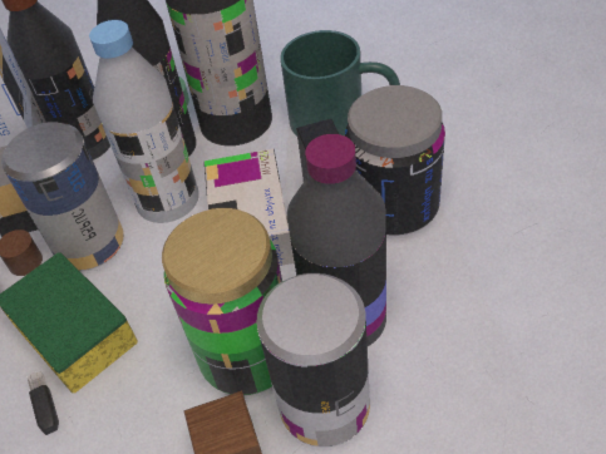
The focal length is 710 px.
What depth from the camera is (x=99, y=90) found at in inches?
21.96

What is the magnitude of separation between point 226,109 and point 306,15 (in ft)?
0.762

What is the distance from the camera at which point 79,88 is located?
666mm

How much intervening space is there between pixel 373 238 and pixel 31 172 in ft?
0.876

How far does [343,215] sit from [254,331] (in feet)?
0.322

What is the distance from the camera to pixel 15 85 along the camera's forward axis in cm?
58.2

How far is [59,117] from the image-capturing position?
0.673 meters

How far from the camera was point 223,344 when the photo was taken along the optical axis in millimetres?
471

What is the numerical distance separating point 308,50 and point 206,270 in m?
0.334

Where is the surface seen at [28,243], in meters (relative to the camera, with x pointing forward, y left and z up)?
(0.617, 0.242, -0.015)

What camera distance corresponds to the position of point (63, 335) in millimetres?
536

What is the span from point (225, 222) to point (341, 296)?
0.305ft

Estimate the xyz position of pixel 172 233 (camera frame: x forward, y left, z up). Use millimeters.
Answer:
(464, 85, -4)

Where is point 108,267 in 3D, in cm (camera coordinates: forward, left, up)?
(62.6, 17.3, -3.6)

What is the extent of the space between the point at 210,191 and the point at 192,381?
16.7 centimetres

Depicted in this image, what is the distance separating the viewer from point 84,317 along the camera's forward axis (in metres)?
0.545

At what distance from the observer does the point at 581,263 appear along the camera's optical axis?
0.582m

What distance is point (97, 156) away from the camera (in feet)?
2.366
